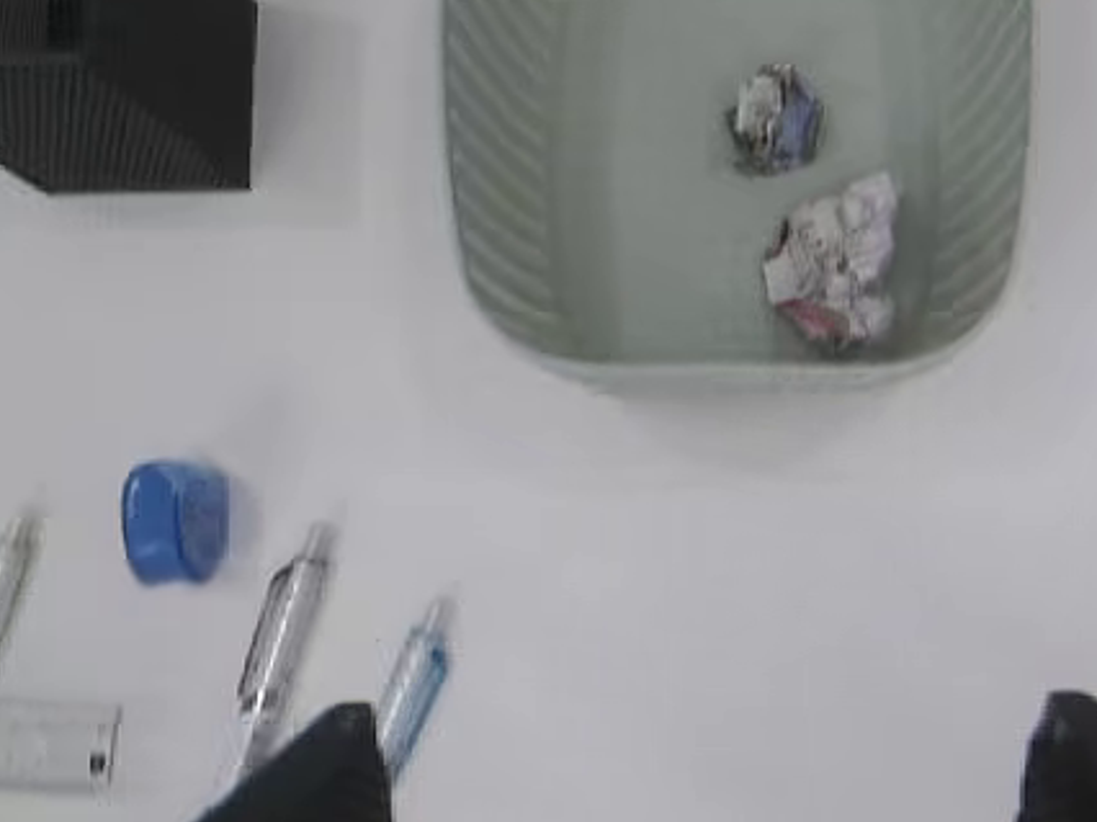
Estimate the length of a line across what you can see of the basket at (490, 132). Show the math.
Physical size: about 15.7 cm
Edge pixels: (446, 143), (1028, 143)
Size in pixels = 1028 - 446 = 582 px
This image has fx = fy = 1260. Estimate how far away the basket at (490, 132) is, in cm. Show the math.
Depth = focal length * physical size / size in pixels = 1260 * 15.7 / 582 = 34.0 cm
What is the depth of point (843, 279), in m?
0.40
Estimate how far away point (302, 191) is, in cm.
43.4
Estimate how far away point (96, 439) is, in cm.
42.5
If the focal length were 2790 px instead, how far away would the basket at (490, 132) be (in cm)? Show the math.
Depth = focal length * physical size / size in pixels = 2790 * 15.7 / 582 = 75.3 cm
